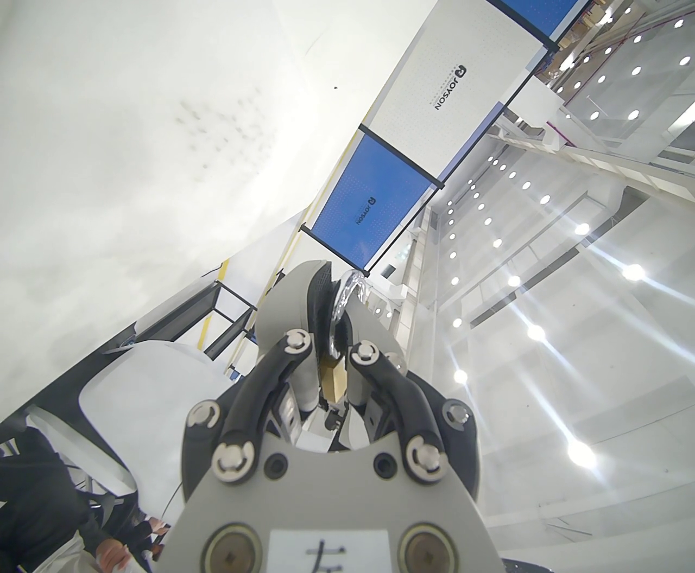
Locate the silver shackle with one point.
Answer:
[348,290]

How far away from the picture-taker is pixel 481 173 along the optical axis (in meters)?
10.377

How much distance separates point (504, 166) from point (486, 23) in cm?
972.7

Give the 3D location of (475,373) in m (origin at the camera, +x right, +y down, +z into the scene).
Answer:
(4.304, 2.640, 8.005)

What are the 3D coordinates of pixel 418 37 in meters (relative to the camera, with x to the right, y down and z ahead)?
(0.749, -2.332, 2.271)

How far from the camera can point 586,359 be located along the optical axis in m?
6.278

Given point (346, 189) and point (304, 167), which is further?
point (346, 189)

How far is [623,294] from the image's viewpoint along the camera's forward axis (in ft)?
20.233

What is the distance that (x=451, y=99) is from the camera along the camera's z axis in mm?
2473

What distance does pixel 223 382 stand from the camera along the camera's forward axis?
516 millimetres

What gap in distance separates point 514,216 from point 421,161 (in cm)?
802.0

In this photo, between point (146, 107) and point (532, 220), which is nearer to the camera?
point (146, 107)

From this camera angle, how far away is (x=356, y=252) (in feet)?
12.869

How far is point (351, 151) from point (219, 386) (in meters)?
3.249

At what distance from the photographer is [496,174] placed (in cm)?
996.4

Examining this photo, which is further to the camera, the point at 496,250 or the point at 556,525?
the point at 496,250

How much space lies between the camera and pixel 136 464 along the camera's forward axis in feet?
1.172

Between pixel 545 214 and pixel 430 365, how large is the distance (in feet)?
20.680
